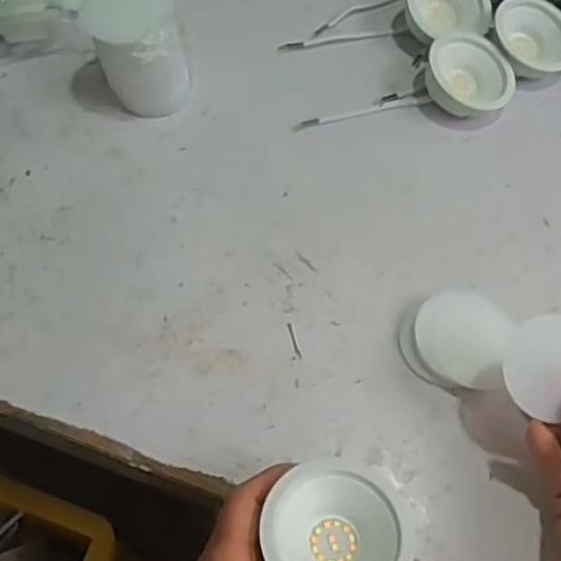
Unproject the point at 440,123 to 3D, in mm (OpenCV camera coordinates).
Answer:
(124, -121, 533)

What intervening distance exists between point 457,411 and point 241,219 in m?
0.20

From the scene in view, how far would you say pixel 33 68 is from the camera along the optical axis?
54.7 centimetres

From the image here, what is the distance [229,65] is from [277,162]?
0.334 feet

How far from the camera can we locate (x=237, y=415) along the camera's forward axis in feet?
1.40

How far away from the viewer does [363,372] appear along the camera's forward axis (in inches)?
17.35

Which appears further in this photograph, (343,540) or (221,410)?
(221,410)

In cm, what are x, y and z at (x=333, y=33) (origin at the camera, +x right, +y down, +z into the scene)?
(4.4, -20.7, 57.8)

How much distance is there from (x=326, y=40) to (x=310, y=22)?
0.082 ft

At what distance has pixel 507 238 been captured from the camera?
491 mm

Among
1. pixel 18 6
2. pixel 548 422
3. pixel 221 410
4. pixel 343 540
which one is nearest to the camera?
pixel 343 540

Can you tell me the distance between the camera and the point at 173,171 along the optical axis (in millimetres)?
510

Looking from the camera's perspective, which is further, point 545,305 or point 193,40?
point 193,40

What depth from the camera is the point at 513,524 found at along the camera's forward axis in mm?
403

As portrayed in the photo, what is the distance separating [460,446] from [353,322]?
0.10 metres

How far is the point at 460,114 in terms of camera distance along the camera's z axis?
0.53 metres

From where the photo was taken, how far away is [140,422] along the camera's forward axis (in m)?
0.42

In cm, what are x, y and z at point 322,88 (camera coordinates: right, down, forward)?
(3.3, -15.3, 55.1)

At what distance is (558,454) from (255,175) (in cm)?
27.6

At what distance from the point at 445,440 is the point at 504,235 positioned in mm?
158

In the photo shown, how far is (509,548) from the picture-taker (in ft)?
1.30

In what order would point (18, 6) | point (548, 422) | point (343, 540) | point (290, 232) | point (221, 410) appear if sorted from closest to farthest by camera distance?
point (343, 540) < point (548, 422) < point (221, 410) < point (290, 232) < point (18, 6)
